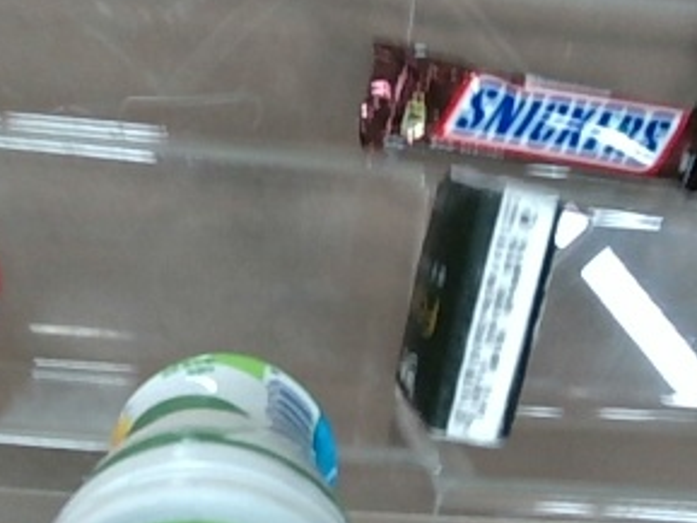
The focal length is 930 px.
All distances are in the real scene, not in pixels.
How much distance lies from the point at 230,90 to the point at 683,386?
0.794 feet

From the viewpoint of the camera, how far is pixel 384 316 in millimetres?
413

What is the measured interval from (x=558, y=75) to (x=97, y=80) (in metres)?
0.20

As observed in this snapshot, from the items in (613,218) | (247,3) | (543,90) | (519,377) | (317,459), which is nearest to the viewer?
(317,459)

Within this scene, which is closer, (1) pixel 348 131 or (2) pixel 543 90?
(2) pixel 543 90

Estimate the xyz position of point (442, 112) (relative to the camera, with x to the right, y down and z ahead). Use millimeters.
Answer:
(35, -57, 360)

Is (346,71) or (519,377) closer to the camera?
(519,377)

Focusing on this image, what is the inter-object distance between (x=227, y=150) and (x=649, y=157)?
170 millimetres

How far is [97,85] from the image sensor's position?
1.250ft

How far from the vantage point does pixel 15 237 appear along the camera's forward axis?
1.258 ft

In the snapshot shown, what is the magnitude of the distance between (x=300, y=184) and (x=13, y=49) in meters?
0.13

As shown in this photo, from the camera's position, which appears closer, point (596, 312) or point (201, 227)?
point (201, 227)

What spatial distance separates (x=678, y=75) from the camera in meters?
0.42

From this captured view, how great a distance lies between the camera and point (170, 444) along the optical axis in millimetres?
147

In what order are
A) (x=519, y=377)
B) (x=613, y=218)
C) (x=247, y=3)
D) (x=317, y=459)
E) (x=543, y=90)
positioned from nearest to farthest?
(x=317, y=459)
(x=519, y=377)
(x=543, y=90)
(x=247, y=3)
(x=613, y=218)

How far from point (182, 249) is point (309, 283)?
0.06m

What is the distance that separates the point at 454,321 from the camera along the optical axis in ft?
0.89

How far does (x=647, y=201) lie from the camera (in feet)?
1.37

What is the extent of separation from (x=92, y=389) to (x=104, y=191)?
3.27 inches

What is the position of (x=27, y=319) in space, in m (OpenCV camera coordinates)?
(-0.138, 0.025, 0.388)

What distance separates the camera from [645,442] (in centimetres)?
41.5

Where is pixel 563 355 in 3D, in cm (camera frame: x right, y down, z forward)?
(9.4, 4.2, 42.2)

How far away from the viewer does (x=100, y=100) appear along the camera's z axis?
1.253 ft
